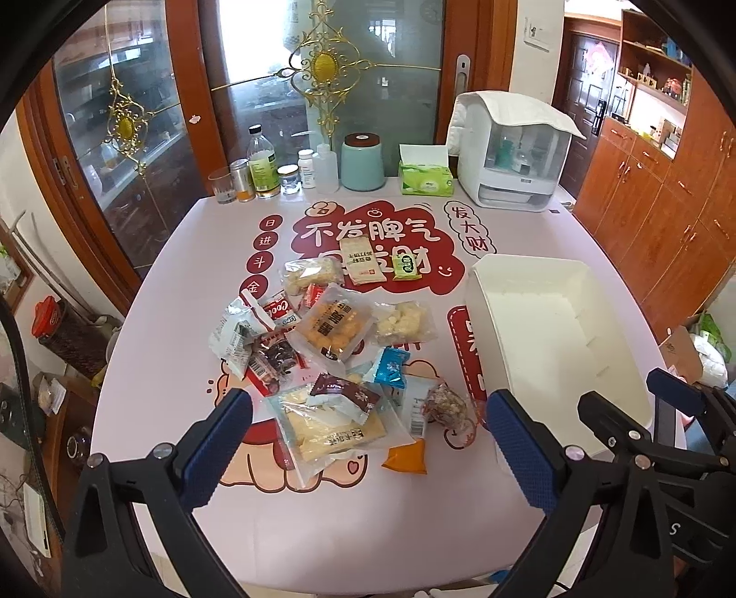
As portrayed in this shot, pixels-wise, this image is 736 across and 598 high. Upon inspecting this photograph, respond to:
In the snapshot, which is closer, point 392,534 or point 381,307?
point 392,534

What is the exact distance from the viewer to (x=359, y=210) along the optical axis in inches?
23.99

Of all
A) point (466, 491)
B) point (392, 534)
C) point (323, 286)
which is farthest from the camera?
point (323, 286)

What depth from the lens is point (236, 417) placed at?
9.3 cm

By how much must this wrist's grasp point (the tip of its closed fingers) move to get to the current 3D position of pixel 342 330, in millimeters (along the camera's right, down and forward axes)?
(-30, -11, 232)

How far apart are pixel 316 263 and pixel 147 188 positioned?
815 mm

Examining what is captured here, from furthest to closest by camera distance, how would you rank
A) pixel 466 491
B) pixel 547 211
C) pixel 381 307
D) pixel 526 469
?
1. pixel 547 211
2. pixel 381 307
3. pixel 466 491
4. pixel 526 469

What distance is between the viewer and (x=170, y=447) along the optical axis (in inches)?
2.52

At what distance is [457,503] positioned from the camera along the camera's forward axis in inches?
10.41

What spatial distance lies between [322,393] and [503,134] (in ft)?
2.01

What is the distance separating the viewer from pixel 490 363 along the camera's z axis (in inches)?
13.02

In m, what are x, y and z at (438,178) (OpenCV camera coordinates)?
(0.174, -0.323, 0.615)

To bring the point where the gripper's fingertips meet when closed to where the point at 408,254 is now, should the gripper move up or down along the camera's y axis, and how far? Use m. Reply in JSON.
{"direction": "up", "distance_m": 0.137}

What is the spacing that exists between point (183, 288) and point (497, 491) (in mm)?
624

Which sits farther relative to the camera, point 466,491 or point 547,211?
point 547,211

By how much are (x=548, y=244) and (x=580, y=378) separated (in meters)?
0.34

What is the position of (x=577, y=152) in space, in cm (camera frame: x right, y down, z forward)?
(216.9, -163.2, 193.0)

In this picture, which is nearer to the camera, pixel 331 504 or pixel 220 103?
pixel 331 504

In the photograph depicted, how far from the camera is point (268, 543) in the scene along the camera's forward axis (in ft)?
0.77

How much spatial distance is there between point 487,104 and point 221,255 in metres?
0.64

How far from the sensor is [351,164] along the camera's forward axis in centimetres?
61.2

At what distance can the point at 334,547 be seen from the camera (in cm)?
23.6

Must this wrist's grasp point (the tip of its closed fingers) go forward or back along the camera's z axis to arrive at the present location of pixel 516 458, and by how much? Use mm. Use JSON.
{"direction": "back", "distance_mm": 53}

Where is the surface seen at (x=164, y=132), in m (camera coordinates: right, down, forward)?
(-0.610, -0.542, 0.559)

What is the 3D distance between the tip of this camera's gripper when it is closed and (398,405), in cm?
21.6

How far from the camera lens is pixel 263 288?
0.47 m

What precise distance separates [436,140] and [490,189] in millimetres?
225
